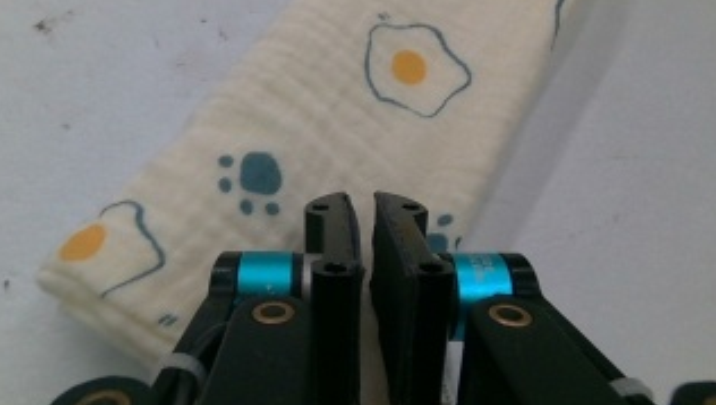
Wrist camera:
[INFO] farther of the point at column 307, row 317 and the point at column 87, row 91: the point at column 87, row 91
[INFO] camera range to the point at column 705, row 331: 12 cm
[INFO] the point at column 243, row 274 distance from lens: 8 cm
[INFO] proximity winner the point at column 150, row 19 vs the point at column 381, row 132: the point at column 381, row 132
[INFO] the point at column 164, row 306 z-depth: 9 cm
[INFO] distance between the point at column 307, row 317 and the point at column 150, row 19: 13 cm
